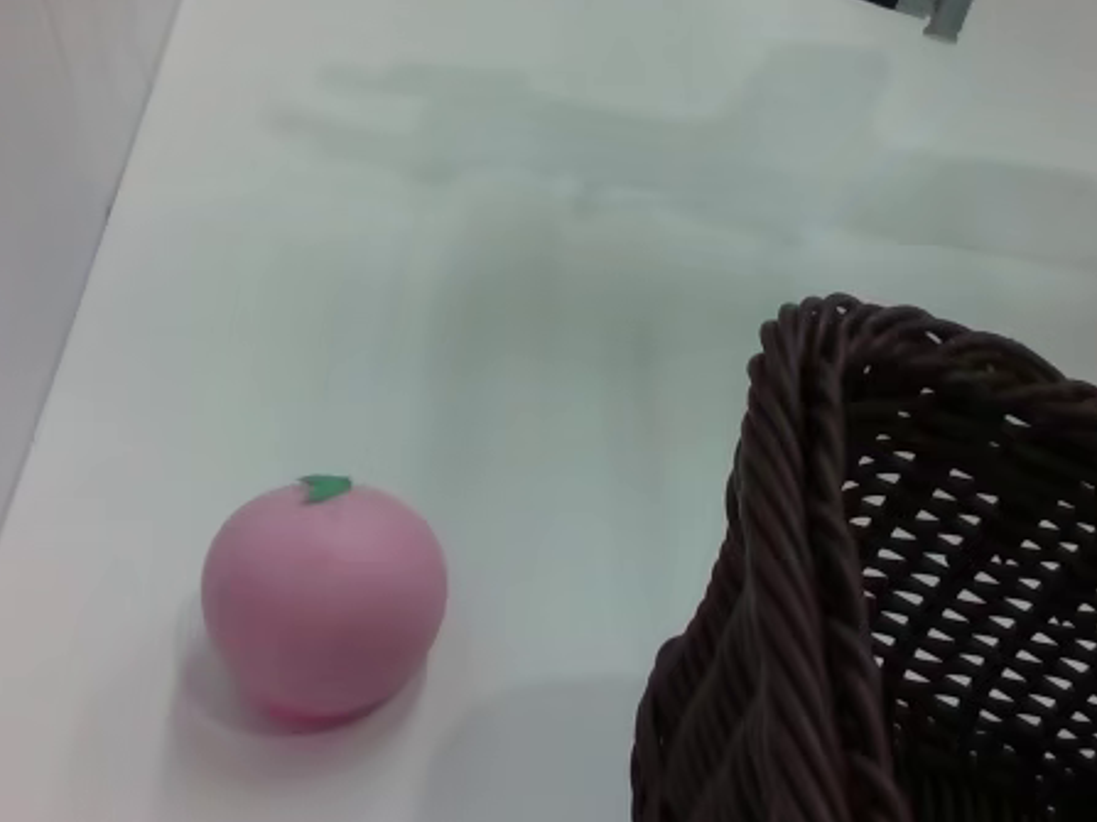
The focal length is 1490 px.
Query: Wider than 3 centimetres? I mean the peach located at (322, 599). Write 1 for yes and 0 for no.
Result: 1
Query: How far off is the white table located at (580, 263) from whoever took this picture?
Result: approximately 56.5 centimetres
Query: Distance of the peach located at (322, 599) from the lens?
Result: approximately 36.4 centimetres
